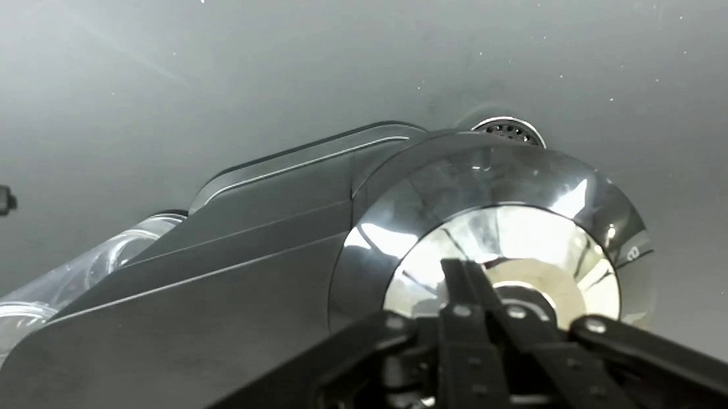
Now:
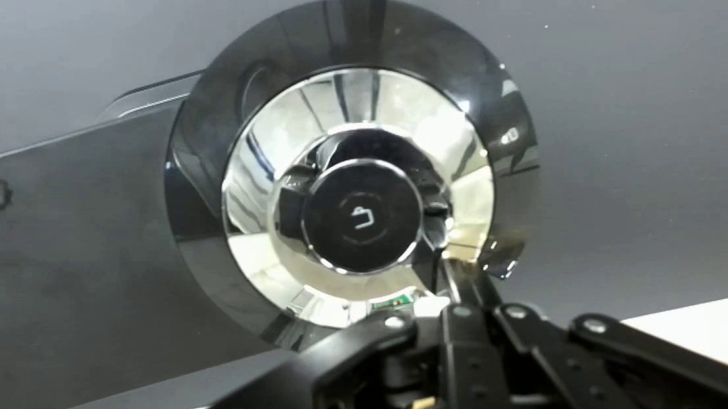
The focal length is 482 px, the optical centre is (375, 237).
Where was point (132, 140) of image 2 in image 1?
[306, 263]
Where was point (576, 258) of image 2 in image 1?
hidden
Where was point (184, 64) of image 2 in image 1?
[276, 144]
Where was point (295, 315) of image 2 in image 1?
hidden
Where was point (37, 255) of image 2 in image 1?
[217, 357]
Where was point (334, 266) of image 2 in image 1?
hidden
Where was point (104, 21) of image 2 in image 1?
[207, 110]
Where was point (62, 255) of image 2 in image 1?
[238, 357]
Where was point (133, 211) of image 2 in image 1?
[300, 320]
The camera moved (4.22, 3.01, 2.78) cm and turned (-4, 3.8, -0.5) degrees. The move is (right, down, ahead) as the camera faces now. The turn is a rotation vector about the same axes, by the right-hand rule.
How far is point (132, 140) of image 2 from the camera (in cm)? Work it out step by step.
Same point in image 1: (306, 263)
Lens distortion: small
Corrected for the turn = (306, 263) rotated by (4, -3.8, 0.5) degrees = (273, 229)
Disparity in x = 273 - 132 = 141 px
Pixels from centre = 273 - 375 = -102 px
Depth = (focal length * move right - pixels from centre * move ahead) / disparity = (482 * 4.22 - (-102) * 2.78) / 141 = (2034.04 - (-283.56)) / 141 = 2317.6 / 141 = 16.4 cm
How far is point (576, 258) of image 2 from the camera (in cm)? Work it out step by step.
Same point in image 1: hidden, so can't triangulate
Estimated depth ≈ 54.3 cm
